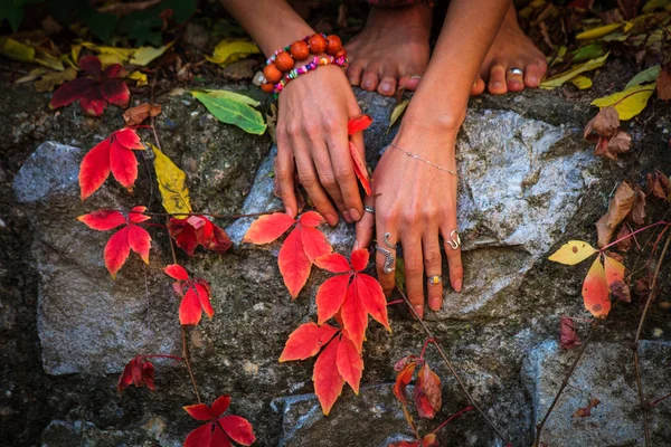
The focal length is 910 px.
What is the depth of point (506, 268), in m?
0.735
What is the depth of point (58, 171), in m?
0.753
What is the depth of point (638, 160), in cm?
73.4
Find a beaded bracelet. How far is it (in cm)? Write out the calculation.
Pixel: (308, 69)
Edges: (273, 89), (343, 56)
Span in pixels = √((343 - 273)² + (89 - 56)²) = 77 px
Physical span ≈ 6.4 cm
Depth = focal length × physical span / span in pixels = 910 × 6.4 / 77 = 75.6 cm
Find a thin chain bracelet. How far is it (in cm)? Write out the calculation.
Pixel: (423, 160)
Edges: (389, 144), (455, 174)
Span in pixels = √((455 - 389)² + (174 - 144)²) = 72 px
Physical span ≈ 5.7 cm
Depth = focal length × physical span / span in pixels = 910 × 5.7 / 72 = 72.0 cm
